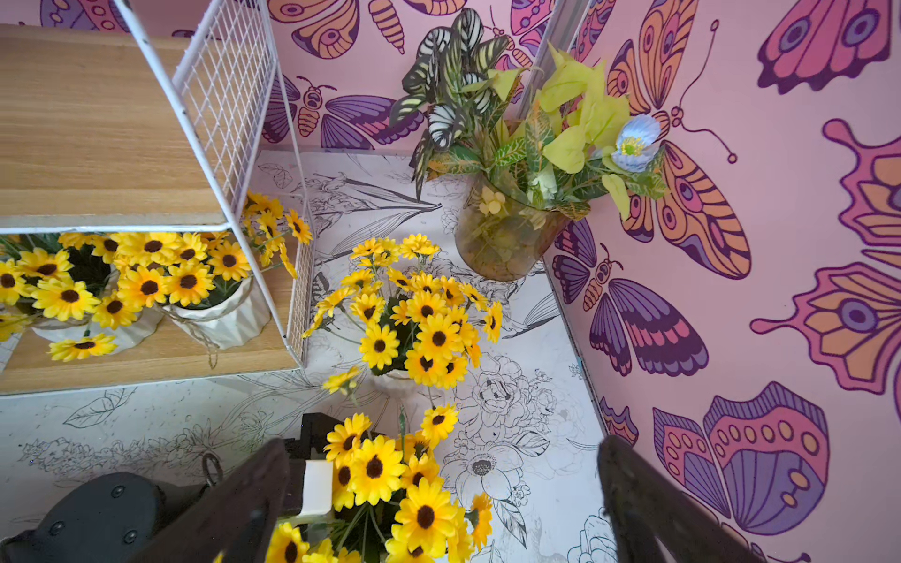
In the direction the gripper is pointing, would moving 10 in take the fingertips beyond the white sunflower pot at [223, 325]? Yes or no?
yes
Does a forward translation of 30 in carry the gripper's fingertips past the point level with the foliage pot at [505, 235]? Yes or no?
yes
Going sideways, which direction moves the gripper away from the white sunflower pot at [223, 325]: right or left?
right
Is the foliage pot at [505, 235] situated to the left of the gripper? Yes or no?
no
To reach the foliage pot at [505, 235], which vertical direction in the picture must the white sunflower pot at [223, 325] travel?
up
